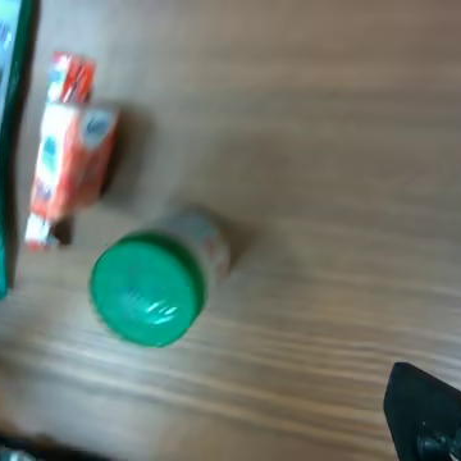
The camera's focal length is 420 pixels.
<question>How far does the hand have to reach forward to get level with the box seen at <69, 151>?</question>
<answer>7.1 inches</answer>
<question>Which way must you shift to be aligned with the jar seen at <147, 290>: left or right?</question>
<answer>left</answer>
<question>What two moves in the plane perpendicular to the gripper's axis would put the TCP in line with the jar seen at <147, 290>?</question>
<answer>0.8 inches to the left, then 2.1 inches down</answer>
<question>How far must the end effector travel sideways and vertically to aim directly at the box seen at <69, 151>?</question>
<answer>2.9 inches to the left, then 0.3 inches up</answer>
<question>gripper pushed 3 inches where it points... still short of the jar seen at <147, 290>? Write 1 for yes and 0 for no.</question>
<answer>1</answer>
